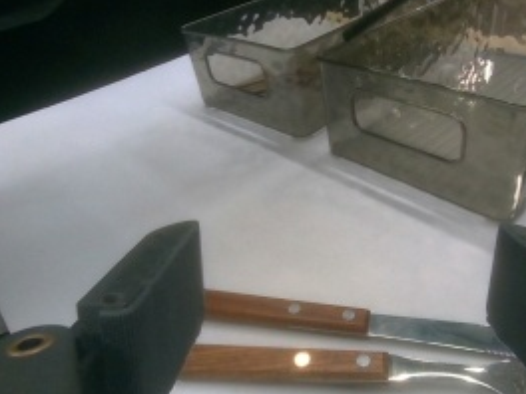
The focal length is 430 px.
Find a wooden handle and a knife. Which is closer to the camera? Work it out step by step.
Wooden handle: at (218, 363), depth ≈ 19.6 cm
Knife: at (228, 305), depth ≈ 22.3 cm
Depths: 19.6 < 22.3
Answer: wooden handle
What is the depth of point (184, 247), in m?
0.09
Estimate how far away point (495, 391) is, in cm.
18.1
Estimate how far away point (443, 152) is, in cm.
30.5
